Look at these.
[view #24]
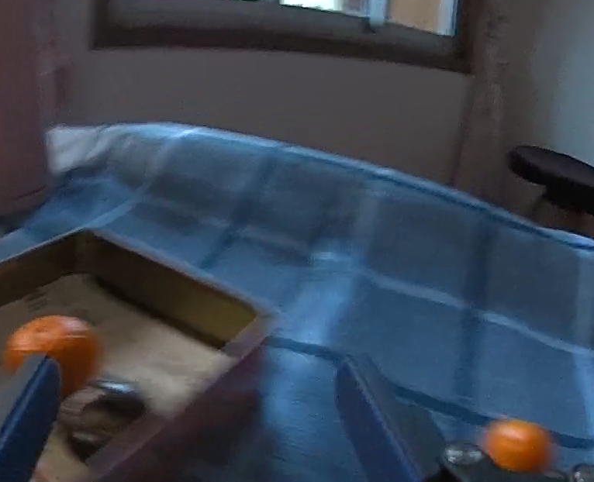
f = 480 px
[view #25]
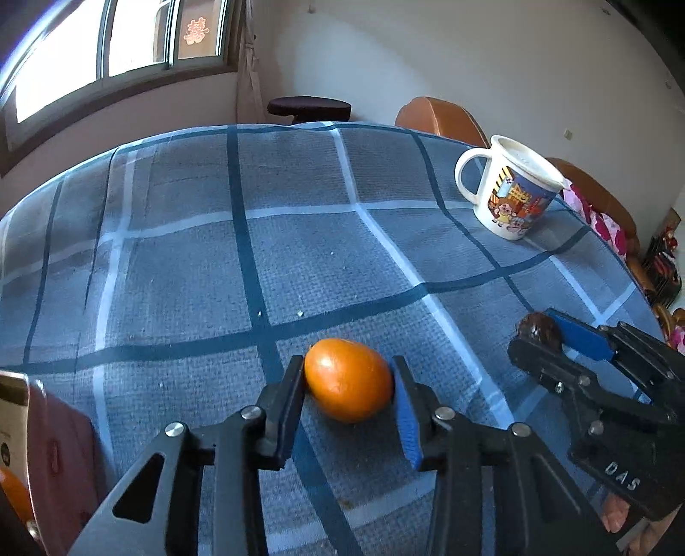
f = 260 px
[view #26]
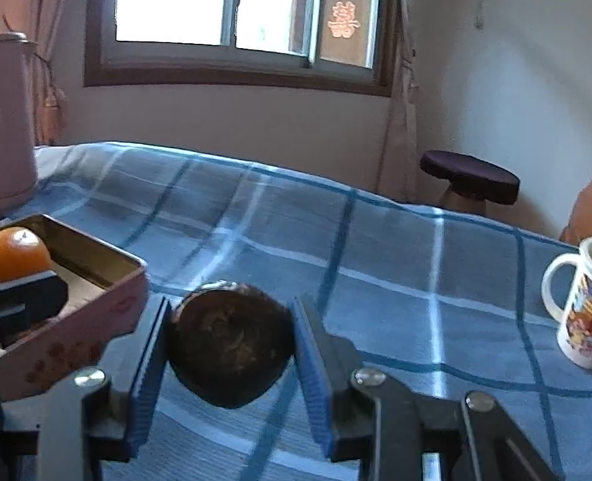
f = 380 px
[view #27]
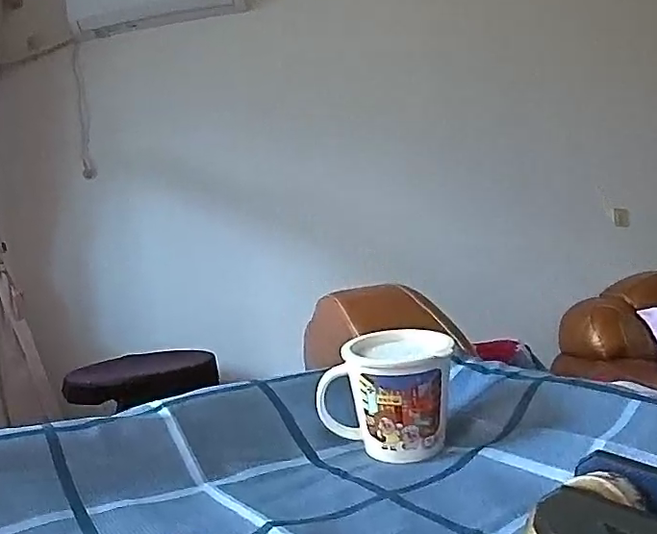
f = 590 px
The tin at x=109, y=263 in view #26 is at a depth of 0.273 m.
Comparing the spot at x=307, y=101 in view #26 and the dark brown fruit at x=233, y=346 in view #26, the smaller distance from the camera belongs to the dark brown fruit at x=233, y=346 in view #26.
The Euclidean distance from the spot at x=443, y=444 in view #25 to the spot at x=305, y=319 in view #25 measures 0.101 m.
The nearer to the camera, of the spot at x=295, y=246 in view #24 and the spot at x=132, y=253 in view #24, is the spot at x=132, y=253 in view #24.
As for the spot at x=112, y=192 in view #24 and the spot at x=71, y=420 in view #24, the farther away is the spot at x=112, y=192 in view #24.
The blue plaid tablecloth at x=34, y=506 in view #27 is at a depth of 0.374 m.
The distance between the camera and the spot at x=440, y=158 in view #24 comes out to 2.336 m.
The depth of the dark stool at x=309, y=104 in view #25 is 1.481 m.
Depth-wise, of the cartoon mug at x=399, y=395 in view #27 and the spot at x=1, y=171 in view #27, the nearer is the cartoon mug at x=399, y=395 in view #27.
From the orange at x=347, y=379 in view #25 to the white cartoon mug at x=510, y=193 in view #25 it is 0.245 m.
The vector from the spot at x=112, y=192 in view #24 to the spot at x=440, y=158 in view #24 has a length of 2.154 m.
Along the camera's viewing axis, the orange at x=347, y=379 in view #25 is 0.097 m out.
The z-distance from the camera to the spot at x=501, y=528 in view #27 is 0.345 m.
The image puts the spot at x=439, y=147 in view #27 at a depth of 2.700 m.
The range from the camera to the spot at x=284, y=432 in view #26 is 0.202 m.
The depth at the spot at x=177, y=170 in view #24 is 0.438 m.
